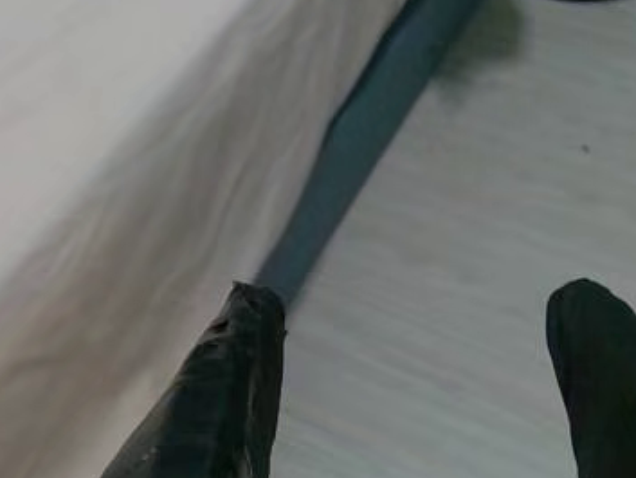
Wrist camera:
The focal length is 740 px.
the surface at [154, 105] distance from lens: 0.61 meters
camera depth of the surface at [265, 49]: 0.67 meters
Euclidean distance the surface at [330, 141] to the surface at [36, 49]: 0.35 meters
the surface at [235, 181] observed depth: 0.70 meters
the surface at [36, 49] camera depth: 0.66 meters
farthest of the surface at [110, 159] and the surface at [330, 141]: The surface at [330, 141]
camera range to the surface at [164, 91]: 0.62 meters
